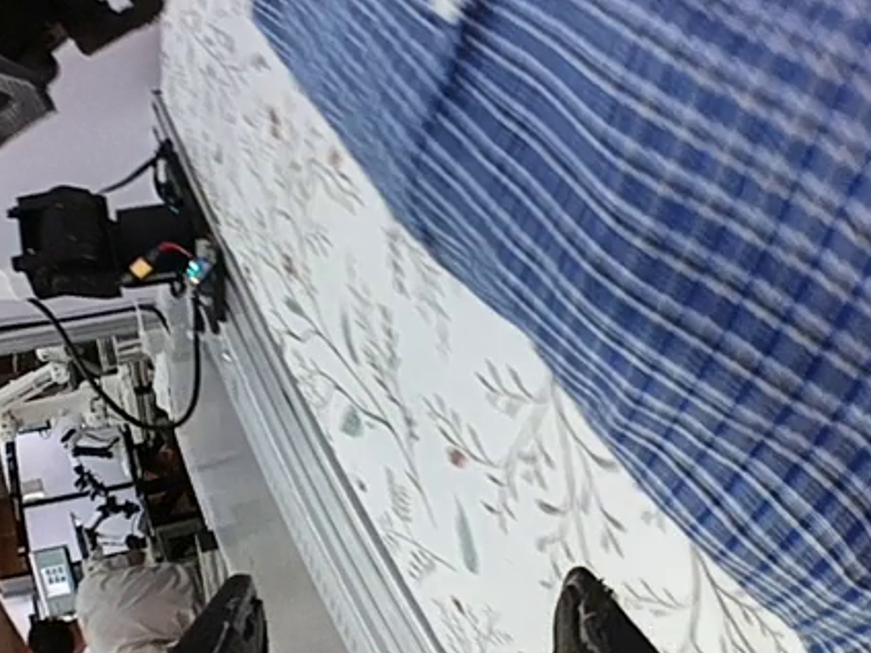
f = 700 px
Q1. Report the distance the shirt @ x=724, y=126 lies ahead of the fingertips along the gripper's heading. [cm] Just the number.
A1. 2.6

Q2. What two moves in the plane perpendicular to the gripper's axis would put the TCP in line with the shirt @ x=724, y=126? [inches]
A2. right by 1.7 and up by 2.5

